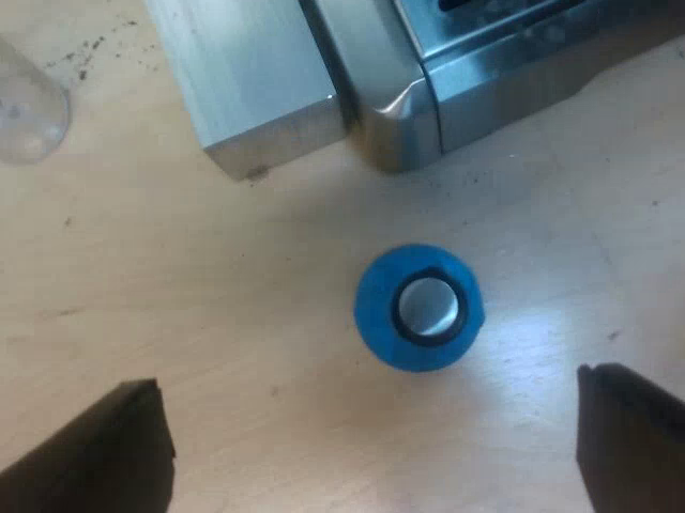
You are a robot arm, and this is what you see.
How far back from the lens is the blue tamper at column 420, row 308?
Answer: 194 mm
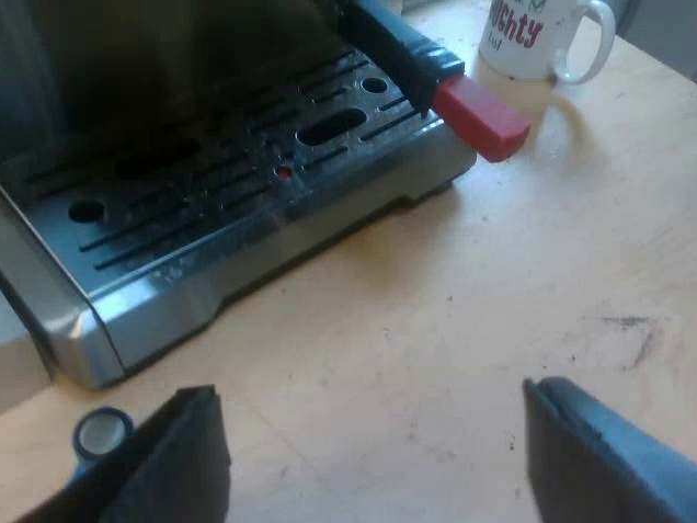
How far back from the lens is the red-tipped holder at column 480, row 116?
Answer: 315 mm
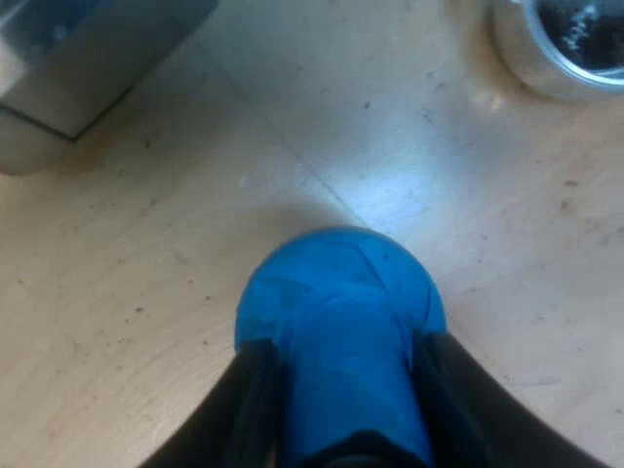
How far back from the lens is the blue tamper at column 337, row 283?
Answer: 127 mm
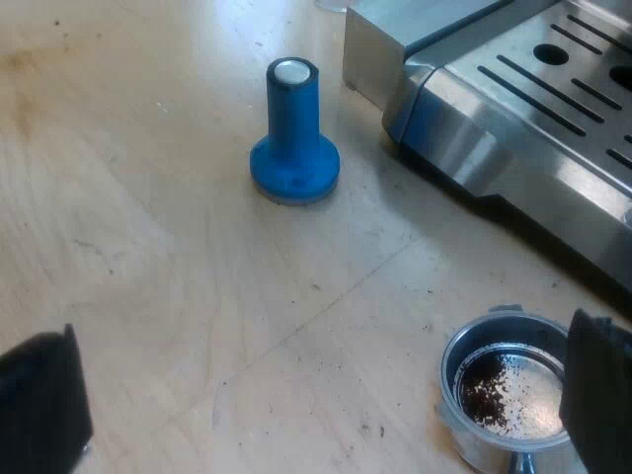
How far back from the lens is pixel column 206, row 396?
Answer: 264 mm
